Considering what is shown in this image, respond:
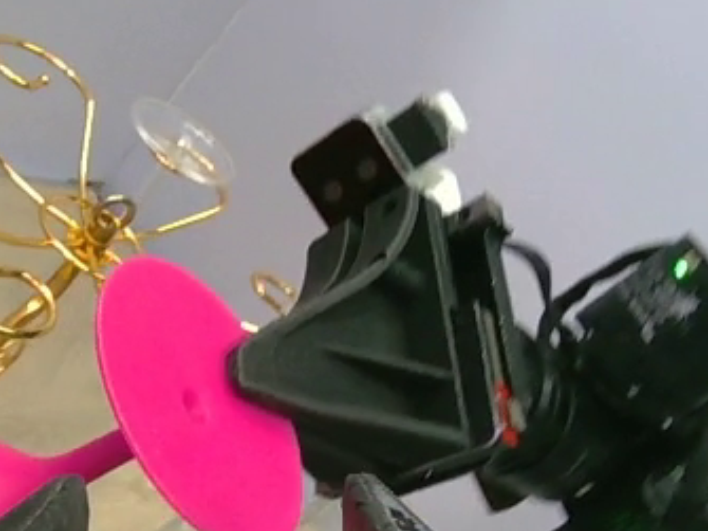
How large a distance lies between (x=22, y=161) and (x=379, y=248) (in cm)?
83.8

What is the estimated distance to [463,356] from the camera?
0.856 ft

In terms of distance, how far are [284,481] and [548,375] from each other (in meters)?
0.143

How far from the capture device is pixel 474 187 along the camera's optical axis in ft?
2.957

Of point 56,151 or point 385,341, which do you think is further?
point 56,151

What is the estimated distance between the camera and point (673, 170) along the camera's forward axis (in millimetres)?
821

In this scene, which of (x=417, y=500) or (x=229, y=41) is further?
(x=229, y=41)

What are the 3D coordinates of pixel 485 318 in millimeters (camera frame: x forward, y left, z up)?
(274, -42, -18)

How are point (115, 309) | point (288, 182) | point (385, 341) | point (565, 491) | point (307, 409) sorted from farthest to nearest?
point (288, 182)
point (565, 491)
point (385, 341)
point (307, 409)
point (115, 309)

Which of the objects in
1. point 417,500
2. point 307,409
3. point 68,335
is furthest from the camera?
point 417,500

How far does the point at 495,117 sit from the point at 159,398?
770 millimetres

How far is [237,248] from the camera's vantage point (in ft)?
3.359

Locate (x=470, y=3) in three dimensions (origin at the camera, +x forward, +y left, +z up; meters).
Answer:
(0.914, -0.119, 0.272)

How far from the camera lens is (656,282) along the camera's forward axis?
1.023 ft

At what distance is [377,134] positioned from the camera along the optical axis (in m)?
0.328

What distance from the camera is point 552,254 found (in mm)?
862

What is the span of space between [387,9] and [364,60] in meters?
0.059

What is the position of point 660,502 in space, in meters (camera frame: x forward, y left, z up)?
(0.341, -0.124, -0.097)

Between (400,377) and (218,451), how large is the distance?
0.269ft

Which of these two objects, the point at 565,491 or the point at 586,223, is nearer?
the point at 565,491

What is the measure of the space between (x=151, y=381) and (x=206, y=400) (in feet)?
0.063

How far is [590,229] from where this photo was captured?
0.848 m

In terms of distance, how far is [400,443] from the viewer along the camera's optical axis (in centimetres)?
23.1
